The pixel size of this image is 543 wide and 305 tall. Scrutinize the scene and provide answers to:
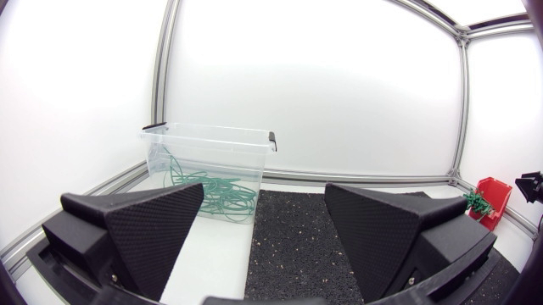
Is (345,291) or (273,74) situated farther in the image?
(273,74)

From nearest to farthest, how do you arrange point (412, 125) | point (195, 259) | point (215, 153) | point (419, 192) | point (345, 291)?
1. point (345, 291)
2. point (195, 259)
3. point (215, 153)
4. point (419, 192)
5. point (412, 125)

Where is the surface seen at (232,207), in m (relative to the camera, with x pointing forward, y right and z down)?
(0.365, -0.063, 0.139)

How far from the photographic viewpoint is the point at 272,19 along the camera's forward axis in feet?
1.815

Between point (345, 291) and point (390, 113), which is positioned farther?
point (390, 113)

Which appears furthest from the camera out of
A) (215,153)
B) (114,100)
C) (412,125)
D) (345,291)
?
(412,125)

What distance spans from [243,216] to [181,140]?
197 millimetres

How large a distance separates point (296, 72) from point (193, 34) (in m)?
0.381

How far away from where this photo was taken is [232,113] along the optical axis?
0.621 m

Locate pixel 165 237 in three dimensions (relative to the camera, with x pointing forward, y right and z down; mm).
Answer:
(63, -40, 41)

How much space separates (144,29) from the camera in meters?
0.436

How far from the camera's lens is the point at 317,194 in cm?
50.9

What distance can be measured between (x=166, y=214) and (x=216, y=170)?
28.4cm

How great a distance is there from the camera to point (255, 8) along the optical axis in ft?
1.793

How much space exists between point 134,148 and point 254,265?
1.619ft

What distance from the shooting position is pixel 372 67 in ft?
1.868

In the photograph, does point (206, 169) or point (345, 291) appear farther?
point (206, 169)

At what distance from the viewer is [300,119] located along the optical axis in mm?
616

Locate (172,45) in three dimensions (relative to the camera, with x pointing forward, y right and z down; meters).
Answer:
(0.579, -0.326, -0.334)

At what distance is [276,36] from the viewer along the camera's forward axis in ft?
1.854

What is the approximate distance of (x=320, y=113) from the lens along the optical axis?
61.0cm

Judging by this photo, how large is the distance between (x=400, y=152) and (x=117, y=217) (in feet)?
2.715

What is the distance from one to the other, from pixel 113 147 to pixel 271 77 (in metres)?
0.519
